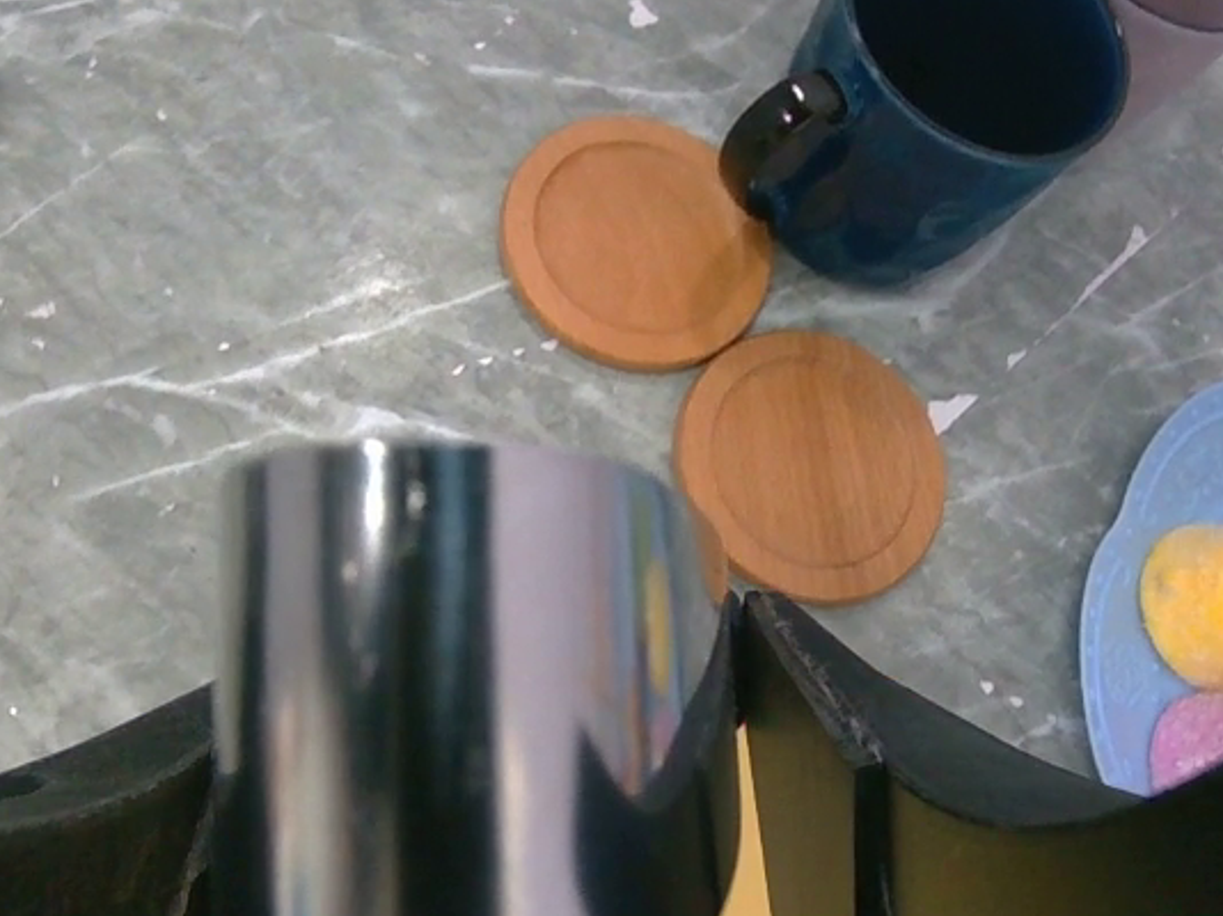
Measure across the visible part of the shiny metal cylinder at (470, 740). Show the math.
Actual size ≈ 5.4 cm
Opposite edges: (218, 740), (731, 740)
Size in the image = 731 - 218 = 513 px
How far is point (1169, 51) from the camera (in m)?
0.30
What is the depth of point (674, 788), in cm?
9.9
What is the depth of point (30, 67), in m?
0.30
